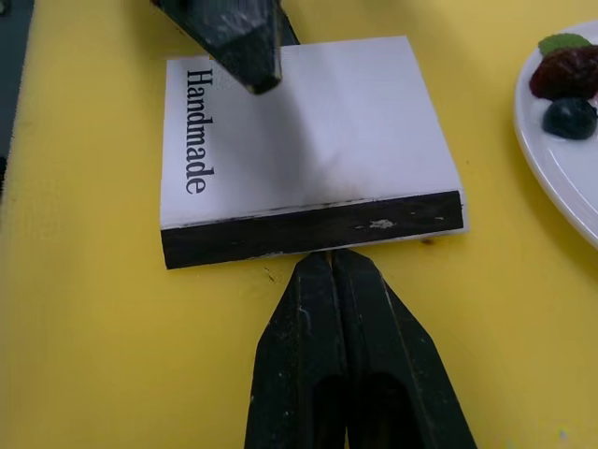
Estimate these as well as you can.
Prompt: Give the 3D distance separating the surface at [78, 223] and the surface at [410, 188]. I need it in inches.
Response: 3.9 inches

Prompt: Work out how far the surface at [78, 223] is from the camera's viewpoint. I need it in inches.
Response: 4.3 inches

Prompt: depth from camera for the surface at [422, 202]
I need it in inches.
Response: 4.1 inches

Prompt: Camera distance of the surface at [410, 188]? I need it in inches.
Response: 4.1 inches

